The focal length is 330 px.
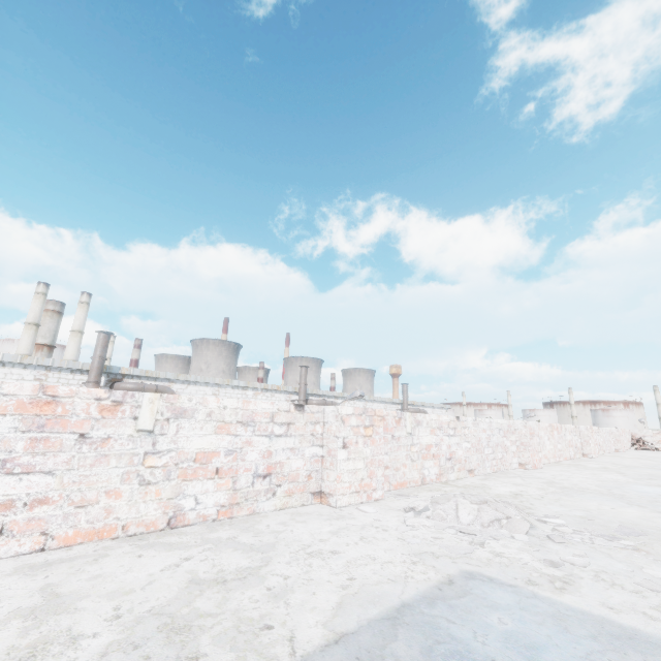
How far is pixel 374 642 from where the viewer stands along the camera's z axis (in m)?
1.05

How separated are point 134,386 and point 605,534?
20.1 m

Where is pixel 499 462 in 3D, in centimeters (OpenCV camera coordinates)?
(266, 207, 521)

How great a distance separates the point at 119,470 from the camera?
1885 millimetres

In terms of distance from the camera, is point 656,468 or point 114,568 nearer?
point 114,568

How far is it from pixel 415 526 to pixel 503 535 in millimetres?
541

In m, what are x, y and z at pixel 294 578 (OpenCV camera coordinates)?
(-0.16, 1.09, 1.45)

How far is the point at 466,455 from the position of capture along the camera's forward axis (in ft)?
14.9

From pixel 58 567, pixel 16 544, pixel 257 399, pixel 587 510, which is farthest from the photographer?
pixel 257 399

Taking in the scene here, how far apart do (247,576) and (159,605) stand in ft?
1.20

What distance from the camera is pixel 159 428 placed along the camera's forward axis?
2.06 meters

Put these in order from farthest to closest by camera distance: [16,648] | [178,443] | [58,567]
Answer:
[178,443], [58,567], [16,648]

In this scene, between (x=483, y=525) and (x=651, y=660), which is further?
(x=483, y=525)

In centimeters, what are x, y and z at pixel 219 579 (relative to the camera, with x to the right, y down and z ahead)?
(-47, 107, 141)

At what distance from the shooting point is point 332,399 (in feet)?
95.3

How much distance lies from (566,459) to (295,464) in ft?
25.4

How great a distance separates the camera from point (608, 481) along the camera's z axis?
15.1 feet

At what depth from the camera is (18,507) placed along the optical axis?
159cm

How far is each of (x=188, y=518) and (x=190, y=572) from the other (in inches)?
26.8

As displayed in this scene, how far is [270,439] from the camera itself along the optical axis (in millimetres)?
2564

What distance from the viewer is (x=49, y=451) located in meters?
1.70

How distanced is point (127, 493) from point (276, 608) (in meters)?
1.18
